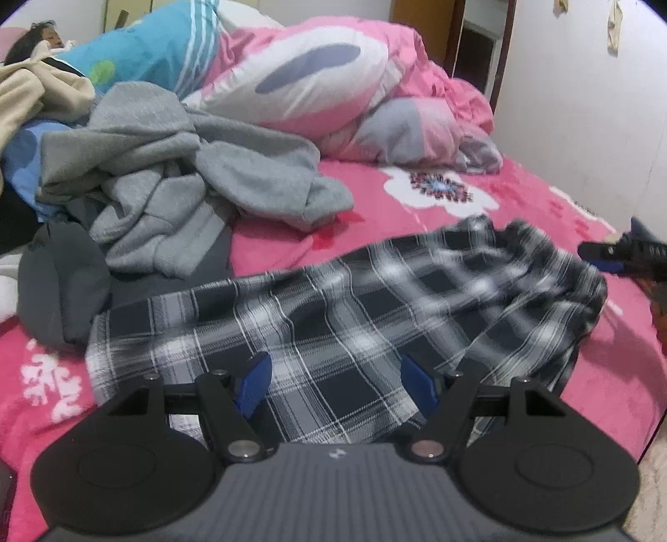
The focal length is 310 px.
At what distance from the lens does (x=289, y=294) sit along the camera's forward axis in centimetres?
24.0

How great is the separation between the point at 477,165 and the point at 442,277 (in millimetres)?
541

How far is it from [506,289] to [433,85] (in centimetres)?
70.1

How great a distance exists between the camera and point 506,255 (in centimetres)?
31.2

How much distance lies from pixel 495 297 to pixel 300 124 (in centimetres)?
40.6

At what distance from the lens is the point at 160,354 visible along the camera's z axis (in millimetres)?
176

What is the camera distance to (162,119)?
0.929 ft

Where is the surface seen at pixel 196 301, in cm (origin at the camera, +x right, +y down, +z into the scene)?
(-9.6, 1.1, 20.2)

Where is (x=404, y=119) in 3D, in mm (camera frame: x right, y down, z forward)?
(134, -322, 527)

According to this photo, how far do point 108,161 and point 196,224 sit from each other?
0.12m

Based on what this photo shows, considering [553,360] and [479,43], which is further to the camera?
[479,43]

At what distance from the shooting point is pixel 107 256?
236 mm

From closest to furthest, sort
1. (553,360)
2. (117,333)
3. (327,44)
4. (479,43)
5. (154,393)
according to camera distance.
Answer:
(154,393) → (117,333) → (553,360) → (327,44) → (479,43)

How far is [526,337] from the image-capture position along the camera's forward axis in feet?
0.71

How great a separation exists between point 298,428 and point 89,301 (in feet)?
0.61

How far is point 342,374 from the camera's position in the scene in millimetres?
199

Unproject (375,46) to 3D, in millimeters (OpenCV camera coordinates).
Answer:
(83, -493, 498)

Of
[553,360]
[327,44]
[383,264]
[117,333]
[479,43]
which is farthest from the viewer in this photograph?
[479,43]

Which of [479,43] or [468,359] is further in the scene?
[479,43]

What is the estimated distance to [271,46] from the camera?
0.41 metres

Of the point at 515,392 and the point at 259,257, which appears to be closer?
the point at 515,392

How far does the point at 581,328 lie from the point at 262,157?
1.349 ft

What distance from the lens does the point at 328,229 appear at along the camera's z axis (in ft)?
1.18
